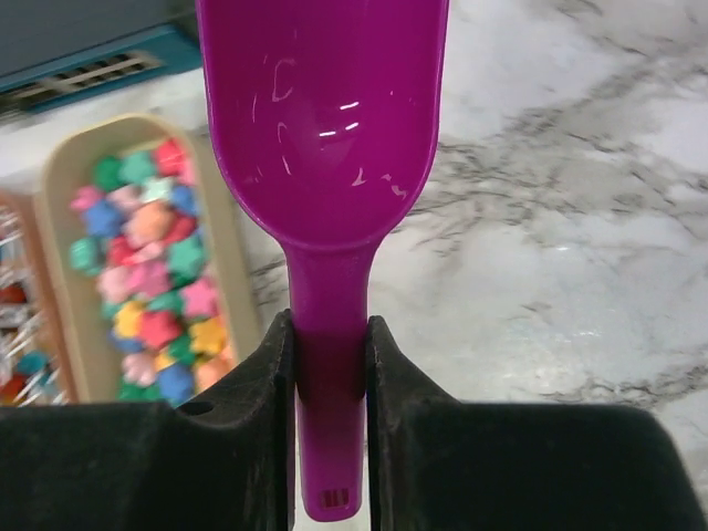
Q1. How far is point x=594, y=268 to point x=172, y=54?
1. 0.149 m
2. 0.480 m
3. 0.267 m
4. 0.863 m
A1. 3.

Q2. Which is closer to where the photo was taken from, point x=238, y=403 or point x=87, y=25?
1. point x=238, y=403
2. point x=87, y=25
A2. 1.

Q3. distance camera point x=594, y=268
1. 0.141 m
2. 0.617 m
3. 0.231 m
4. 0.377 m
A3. 3.

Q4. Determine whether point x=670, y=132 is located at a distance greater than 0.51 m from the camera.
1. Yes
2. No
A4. 2.

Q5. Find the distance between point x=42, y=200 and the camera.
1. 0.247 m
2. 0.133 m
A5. 1.

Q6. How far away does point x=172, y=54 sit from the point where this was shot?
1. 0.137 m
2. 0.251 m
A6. 2.

